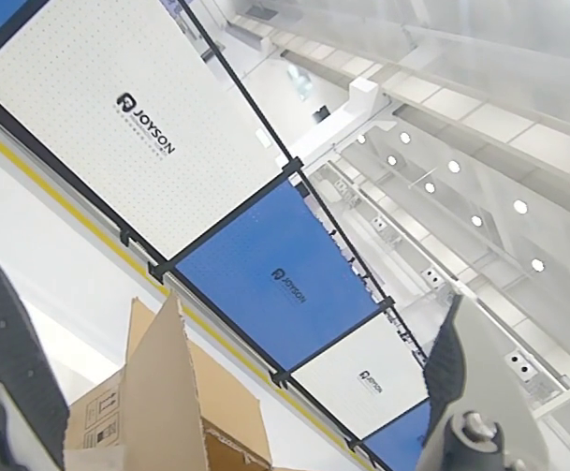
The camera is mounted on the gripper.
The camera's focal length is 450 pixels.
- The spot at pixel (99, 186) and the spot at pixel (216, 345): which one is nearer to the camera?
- the spot at pixel (99, 186)
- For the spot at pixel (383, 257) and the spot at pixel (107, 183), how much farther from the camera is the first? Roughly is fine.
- 5.2 m
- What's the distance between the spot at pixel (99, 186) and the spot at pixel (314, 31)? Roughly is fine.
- 7.9 m
